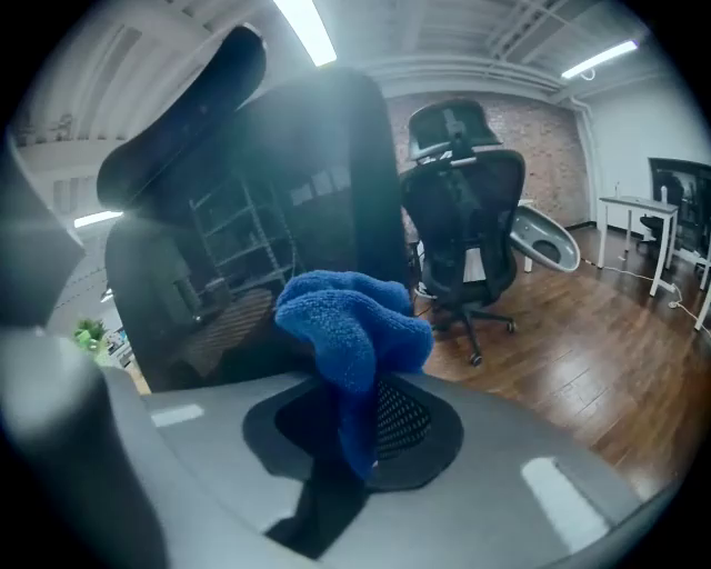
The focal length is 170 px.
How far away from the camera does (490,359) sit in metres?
0.784

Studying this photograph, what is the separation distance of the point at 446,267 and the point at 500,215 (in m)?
0.345

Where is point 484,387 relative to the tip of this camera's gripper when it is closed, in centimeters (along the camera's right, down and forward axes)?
(67.4, 49.9, 56.2)

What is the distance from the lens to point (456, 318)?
106.4 cm

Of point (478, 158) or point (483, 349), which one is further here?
point (483, 349)

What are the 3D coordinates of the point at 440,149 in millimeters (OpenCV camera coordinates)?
(273, -437, 434)

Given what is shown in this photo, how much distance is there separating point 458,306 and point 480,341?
1.360ft

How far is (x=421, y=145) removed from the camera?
0.469 metres

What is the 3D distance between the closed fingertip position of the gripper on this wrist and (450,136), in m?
0.660

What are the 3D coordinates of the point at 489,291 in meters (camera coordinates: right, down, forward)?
(0.628, 0.046, 0.680)

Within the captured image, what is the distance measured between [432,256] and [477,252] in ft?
0.701

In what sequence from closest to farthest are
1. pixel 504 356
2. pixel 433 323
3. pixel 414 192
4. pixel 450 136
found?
pixel 450 136 → pixel 414 192 → pixel 504 356 → pixel 433 323

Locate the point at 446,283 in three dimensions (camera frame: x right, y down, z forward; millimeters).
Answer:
(443, 9, 783)

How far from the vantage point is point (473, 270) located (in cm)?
65.5

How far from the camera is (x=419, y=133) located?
1.497 ft

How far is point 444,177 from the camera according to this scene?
1.804 ft

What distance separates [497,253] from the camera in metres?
0.647

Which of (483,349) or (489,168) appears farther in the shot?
(483,349)

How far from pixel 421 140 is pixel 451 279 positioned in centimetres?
61.1

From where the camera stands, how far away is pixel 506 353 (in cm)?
76.1

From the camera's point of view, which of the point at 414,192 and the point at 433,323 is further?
the point at 433,323

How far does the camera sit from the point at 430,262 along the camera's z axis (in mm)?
808

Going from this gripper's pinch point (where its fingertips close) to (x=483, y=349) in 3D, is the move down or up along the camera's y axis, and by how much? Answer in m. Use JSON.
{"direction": "down", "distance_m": 0.368}

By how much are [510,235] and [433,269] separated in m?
0.412

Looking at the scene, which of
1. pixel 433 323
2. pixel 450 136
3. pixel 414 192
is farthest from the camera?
pixel 433 323

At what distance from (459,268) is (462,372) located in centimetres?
60.6
